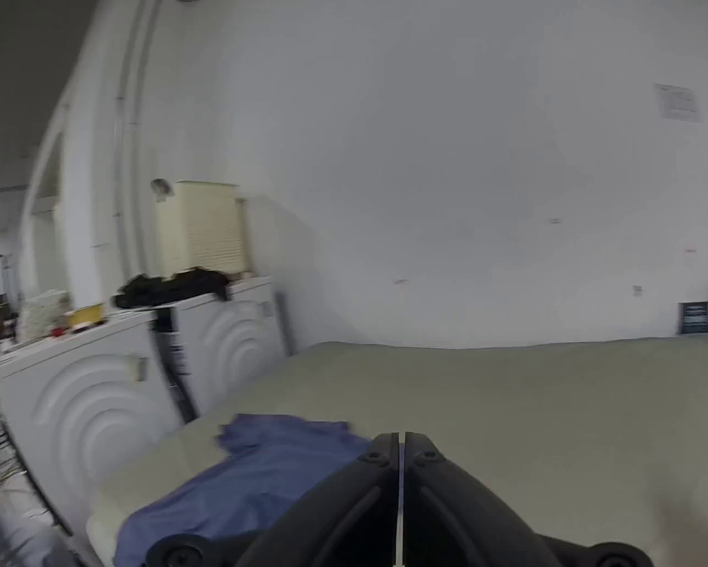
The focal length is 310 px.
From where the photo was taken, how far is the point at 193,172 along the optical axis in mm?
1763

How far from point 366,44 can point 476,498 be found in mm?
1615

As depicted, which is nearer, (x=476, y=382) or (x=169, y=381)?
(x=476, y=382)

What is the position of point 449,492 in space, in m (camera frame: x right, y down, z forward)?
(0.023, 0.055, 0.066)

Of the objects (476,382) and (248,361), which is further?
(248,361)

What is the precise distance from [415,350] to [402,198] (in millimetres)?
615

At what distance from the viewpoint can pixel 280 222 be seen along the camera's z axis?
1518 millimetres

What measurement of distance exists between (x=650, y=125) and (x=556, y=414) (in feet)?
3.869

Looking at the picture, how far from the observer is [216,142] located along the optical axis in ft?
5.391

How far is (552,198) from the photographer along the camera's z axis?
3.181 feet

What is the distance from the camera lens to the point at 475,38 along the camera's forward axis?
97.4cm

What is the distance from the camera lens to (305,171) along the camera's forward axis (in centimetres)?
141.2

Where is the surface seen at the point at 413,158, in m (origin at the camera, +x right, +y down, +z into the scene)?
(0.225, -0.512, 1.181)

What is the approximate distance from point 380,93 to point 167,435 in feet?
5.046

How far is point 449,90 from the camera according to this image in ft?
3.501

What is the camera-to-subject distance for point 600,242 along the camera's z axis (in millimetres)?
907

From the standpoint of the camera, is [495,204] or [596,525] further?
[495,204]

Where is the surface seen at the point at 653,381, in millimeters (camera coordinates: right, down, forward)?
(798, 256, 535)

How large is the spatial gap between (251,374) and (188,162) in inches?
56.33

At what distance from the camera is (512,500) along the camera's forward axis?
37.3 centimetres

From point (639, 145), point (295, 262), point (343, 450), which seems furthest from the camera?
point (295, 262)

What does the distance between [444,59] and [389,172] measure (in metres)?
0.552

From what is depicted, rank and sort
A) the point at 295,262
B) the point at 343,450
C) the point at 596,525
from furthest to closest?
the point at 295,262 → the point at 343,450 → the point at 596,525
